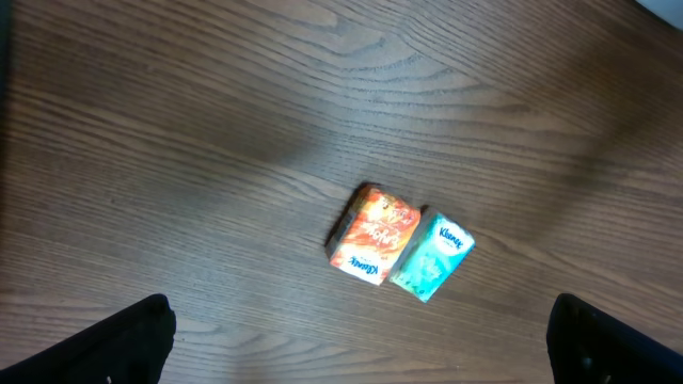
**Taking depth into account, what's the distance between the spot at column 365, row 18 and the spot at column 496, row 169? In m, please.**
0.176

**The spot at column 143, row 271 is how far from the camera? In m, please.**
0.289

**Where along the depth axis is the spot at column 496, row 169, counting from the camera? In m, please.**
0.319

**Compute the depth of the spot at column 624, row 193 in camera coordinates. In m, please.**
0.356

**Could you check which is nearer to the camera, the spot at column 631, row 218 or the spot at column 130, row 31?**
spot at column 130, row 31

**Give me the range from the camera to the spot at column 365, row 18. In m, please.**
0.259

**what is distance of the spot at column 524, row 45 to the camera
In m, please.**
0.287

